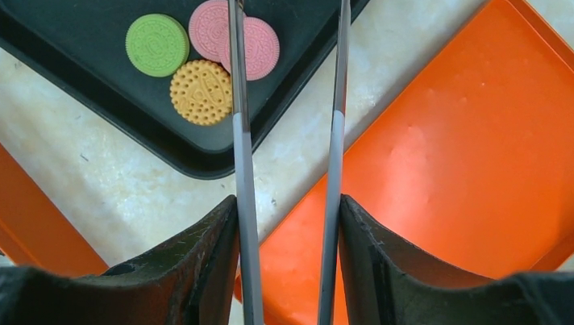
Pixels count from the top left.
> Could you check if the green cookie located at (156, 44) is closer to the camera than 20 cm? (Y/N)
N
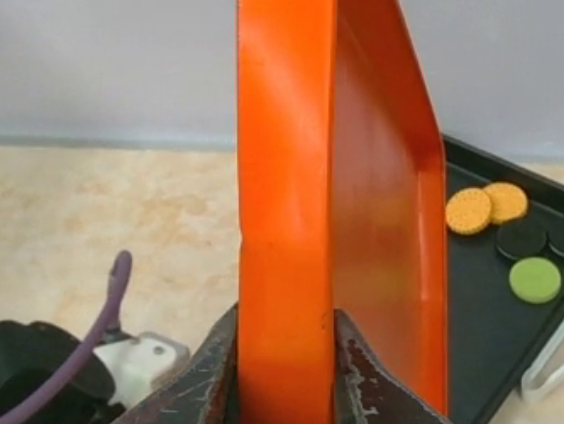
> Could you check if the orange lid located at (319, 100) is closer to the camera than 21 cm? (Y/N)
Y
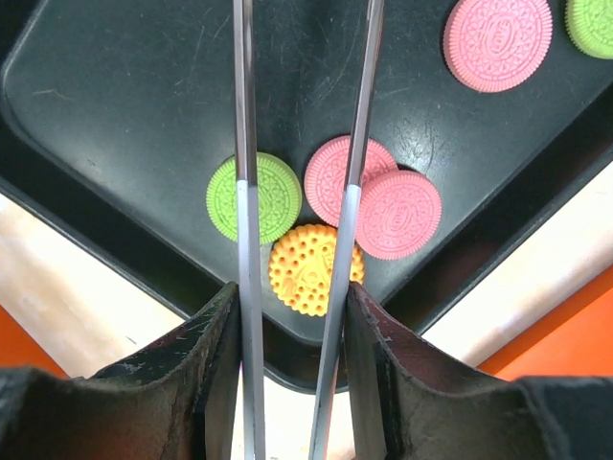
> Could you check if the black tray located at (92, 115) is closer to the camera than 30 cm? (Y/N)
Y
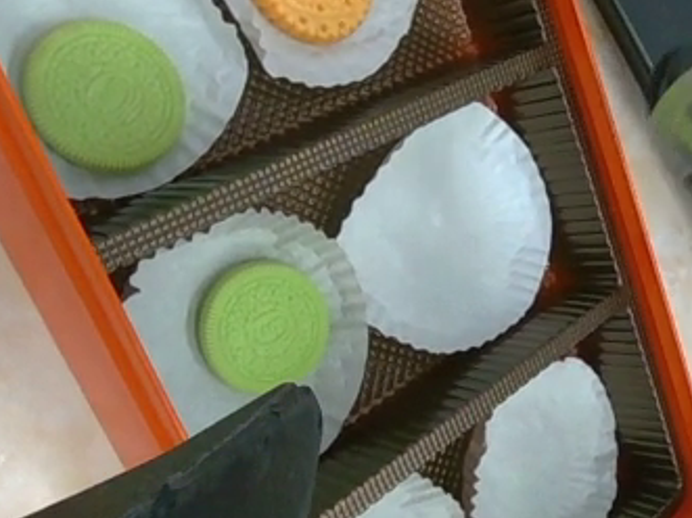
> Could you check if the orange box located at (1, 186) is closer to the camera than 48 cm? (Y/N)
Y
